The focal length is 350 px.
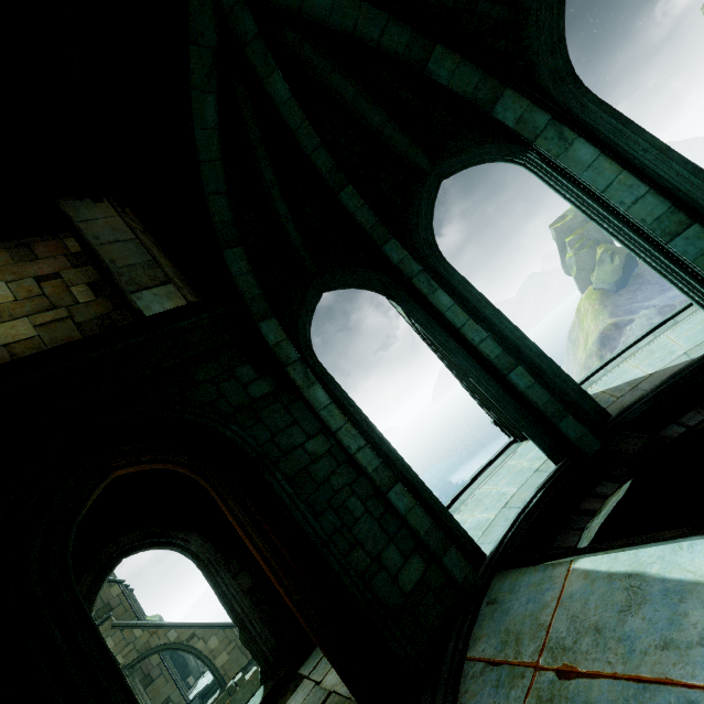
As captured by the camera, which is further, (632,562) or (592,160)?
(592,160)

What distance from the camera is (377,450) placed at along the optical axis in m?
6.15

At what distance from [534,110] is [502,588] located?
7.26m

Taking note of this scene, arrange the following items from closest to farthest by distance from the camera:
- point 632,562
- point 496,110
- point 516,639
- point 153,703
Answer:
point 632,562, point 516,639, point 496,110, point 153,703

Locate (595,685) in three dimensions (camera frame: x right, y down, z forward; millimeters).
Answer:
(2027, 2783, 2920)

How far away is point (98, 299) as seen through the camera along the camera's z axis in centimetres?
555

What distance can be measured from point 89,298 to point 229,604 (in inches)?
320

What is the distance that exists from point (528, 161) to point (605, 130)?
1.23 metres

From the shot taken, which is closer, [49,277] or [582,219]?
[49,277]

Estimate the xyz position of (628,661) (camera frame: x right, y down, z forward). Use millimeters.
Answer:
(2273, 2549, 2883)

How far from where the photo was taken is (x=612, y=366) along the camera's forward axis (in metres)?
9.16

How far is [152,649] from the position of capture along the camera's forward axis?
21.4m

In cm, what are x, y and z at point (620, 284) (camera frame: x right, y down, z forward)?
(4475, -1107, 5861)

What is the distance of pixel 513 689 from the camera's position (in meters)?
3.47

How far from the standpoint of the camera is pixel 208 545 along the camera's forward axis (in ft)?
30.4

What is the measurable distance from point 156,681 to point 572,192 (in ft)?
114

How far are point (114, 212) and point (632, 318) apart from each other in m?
59.4

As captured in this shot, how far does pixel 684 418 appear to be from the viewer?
5.97 m

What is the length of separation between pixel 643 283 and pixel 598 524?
69.1 metres

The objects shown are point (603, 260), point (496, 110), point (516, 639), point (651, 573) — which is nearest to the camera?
point (651, 573)

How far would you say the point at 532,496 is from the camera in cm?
627

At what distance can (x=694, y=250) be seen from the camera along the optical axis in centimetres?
520

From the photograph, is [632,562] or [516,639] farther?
[516,639]
